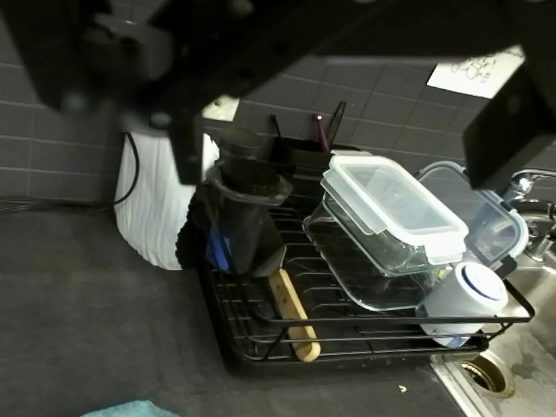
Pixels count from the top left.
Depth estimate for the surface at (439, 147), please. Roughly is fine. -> 75 centimetres
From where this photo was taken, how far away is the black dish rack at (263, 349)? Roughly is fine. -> 49 centimetres
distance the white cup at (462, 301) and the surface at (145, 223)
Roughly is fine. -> 37 centimetres
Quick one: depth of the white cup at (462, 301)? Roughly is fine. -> 57 centimetres
